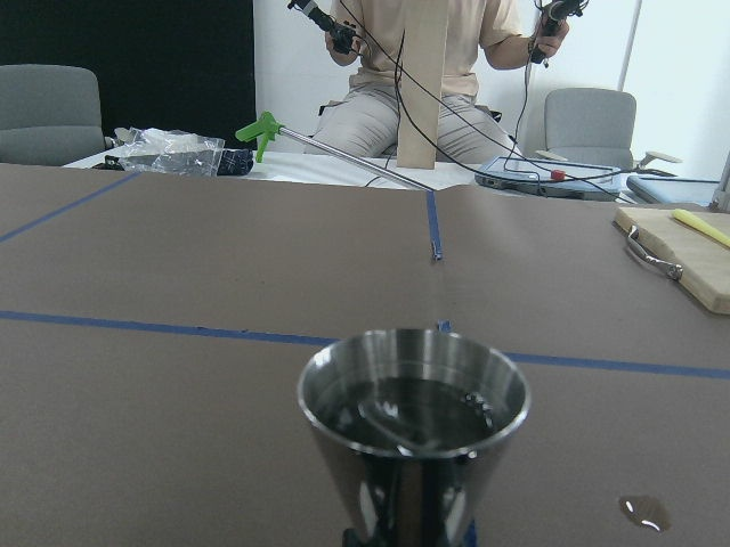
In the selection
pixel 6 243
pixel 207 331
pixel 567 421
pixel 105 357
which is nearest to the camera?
pixel 567 421

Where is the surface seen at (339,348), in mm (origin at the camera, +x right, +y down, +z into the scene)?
(-10, 28, 207)

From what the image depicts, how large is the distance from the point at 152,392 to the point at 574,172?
1.113m

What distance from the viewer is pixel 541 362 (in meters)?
0.340

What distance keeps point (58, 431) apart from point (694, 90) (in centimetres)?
285.5

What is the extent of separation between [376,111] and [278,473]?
144.2 centimetres

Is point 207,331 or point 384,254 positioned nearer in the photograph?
point 207,331

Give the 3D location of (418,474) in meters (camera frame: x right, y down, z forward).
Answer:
(0.015, 0.055, 0.147)

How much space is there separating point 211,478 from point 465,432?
0.126 metres

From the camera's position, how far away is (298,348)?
0.345 metres

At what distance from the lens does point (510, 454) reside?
0.264m

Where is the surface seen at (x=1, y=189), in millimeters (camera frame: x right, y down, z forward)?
(-440, -105, 638)

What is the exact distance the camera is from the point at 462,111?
5.140 feet

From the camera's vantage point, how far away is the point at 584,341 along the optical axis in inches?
14.46

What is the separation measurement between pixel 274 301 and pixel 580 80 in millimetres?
2456

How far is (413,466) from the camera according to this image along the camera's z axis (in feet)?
0.480

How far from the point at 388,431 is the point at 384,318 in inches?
7.80

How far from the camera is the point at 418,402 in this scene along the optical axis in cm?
20.0

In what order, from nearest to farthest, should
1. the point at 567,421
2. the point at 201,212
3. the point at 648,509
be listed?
the point at 648,509, the point at 567,421, the point at 201,212

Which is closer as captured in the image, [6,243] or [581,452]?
[581,452]

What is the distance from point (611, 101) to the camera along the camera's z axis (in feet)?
7.639

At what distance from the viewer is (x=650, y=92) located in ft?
7.954

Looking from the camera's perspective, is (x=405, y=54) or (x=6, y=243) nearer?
(x=6, y=243)
